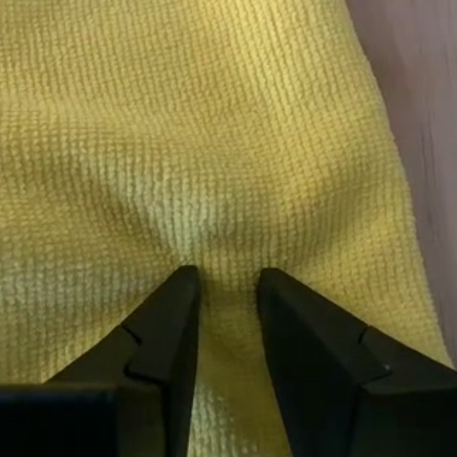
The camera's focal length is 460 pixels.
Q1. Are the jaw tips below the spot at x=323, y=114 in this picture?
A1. Yes.

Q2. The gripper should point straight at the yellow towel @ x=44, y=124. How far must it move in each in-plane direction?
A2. Correction is 45 mm to the left and 38 mm up.

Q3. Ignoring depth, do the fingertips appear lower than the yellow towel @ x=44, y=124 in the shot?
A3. Yes.

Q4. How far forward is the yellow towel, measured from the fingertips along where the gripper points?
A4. I'd say 13 mm.

